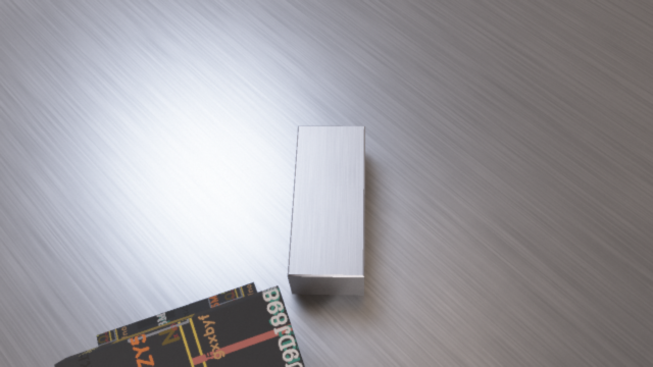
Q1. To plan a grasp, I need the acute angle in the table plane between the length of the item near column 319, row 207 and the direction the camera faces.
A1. 6°

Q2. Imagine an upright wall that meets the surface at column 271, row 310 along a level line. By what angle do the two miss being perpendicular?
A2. 26°

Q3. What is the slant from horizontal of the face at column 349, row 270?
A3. 3°

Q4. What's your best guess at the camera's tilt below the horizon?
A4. 60°

